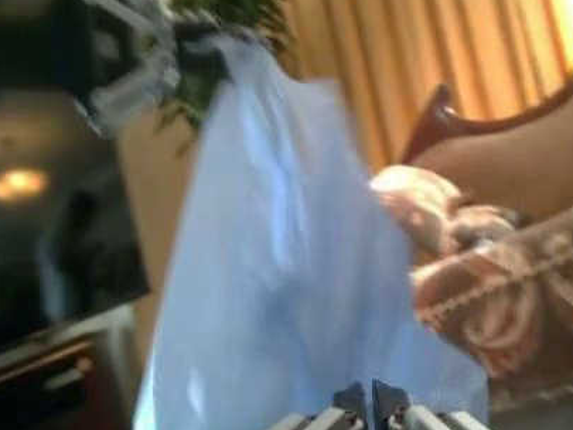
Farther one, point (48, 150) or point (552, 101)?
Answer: point (48, 150)
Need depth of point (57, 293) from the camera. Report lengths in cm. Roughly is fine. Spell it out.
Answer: two hundred twenty-nine centimetres
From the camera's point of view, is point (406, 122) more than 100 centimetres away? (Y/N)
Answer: Y
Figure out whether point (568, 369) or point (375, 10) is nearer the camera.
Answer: point (568, 369)
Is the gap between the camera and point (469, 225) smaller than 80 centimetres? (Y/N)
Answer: N
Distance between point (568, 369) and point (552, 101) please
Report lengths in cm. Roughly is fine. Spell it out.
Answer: one hundred ten centimetres
